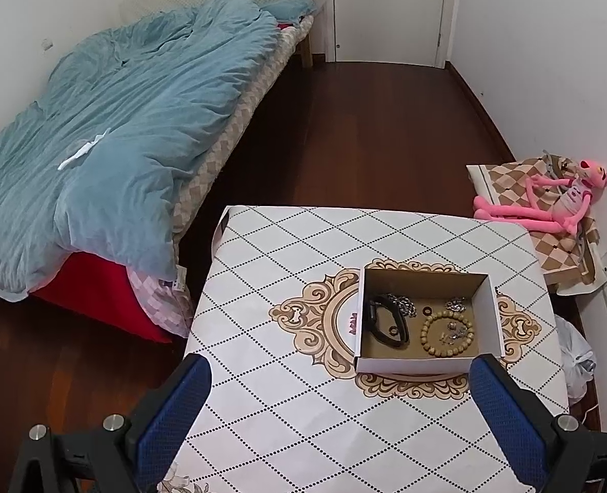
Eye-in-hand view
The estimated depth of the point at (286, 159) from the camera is 1.37 metres.
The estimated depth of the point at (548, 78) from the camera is 0.78 metres.
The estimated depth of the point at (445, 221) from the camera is 0.51 metres.
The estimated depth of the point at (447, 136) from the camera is 1.41 metres.
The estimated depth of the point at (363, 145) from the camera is 1.39 metres.
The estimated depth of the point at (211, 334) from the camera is 0.43 metres.
